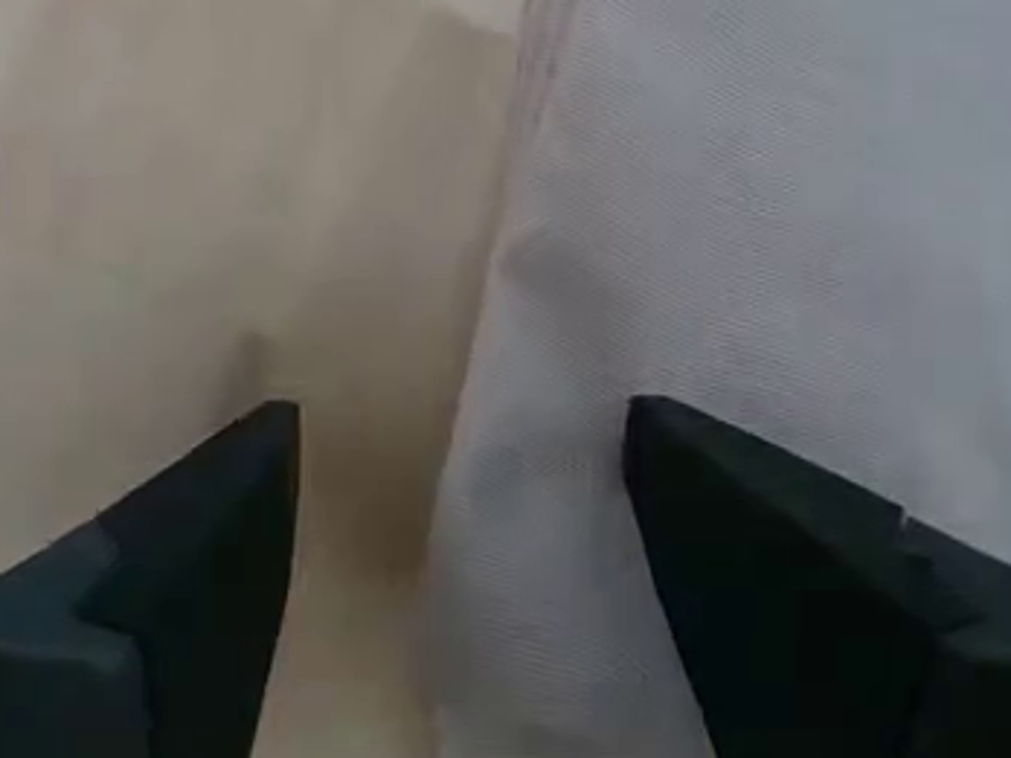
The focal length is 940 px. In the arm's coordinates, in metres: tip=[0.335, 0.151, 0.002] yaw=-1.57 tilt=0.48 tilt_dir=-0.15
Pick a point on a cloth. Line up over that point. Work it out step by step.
Cloth: pixel (904, 222)
Spot straight below the gripper: (467, 447)
Error right in the picture ~ 0.056 m
Error up in the picture ~ 0.027 m
Picture right, in the arm's axes = (cos(yaw), sin(yaw)) = (cos(-1.57), sin(-1.57)) = (0.001, -1.000)
Picture up, in the arm's axes = (-sin(yaw), cos(yaw)) = (1.000, 0.001)
Move = error right * picture right + error up * picture up = 0.056 * (0.001, -1.000) + 0.027 * (1.000, 0.001) = (0.027, -0.056) m
Goal = tip + move = (0.335, 0.151) + (0.027, -0.056) = (0.362, 0.095) m
Length of the move = sqrt(0.027**2 + (-0.056)**2) = 0.062 m
Lined up already (within 0.02 m)? 0.062 >= 0.02, so no
